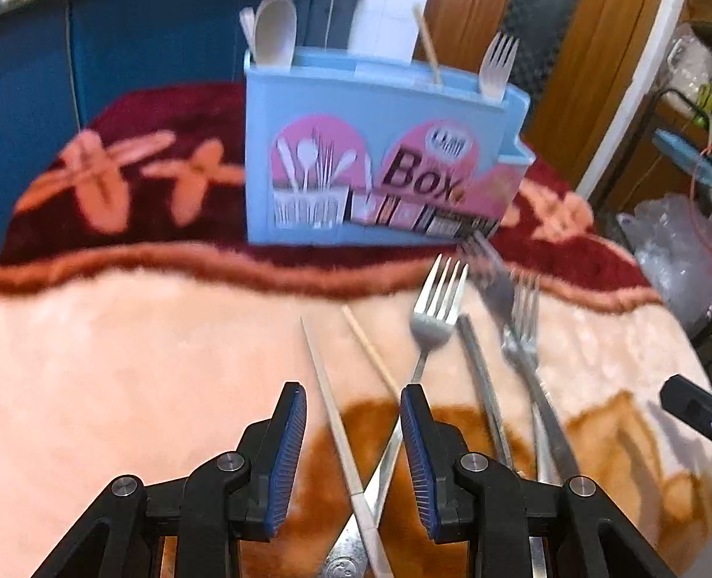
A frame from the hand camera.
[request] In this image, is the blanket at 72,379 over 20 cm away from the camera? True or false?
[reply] false
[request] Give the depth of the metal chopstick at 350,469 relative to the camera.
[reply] I'd say 13.0 cm.
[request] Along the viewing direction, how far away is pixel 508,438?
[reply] Looks like 15.6 cm.
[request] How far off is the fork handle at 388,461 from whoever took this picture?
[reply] The fork handle at 388,461 sits about 13.9 cm away.
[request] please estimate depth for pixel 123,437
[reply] It's 12.3 cm away.
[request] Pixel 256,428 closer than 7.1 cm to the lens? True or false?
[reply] false
